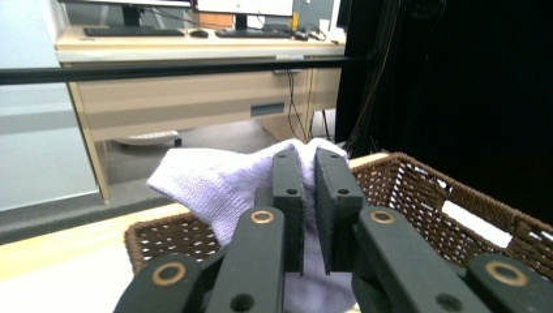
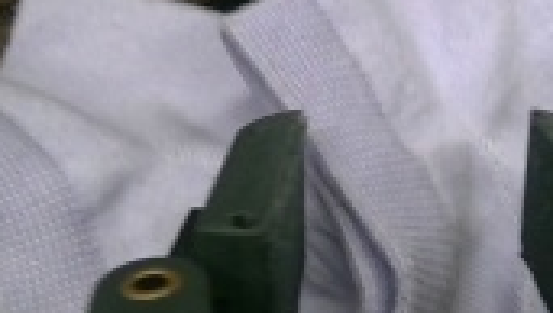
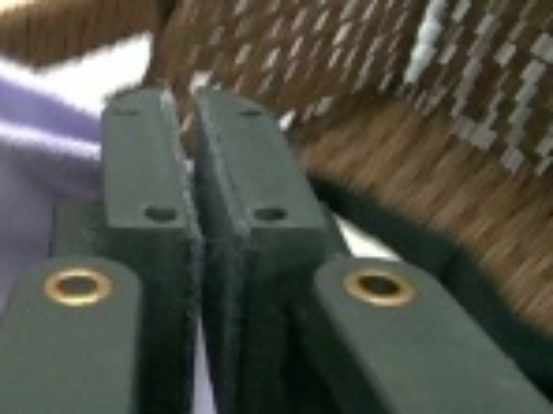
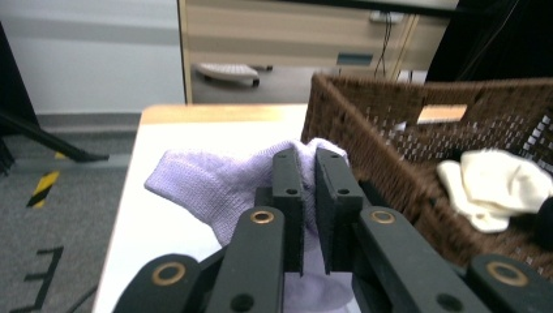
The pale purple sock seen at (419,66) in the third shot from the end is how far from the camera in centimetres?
12
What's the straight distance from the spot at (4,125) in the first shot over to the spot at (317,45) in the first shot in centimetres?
145
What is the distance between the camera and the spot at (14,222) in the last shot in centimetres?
96
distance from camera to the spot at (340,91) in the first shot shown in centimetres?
166
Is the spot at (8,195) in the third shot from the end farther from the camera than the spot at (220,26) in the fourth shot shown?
no
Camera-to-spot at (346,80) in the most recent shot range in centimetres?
29
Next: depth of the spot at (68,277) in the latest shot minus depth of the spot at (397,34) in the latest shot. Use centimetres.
-72
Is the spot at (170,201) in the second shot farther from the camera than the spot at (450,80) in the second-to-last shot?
no
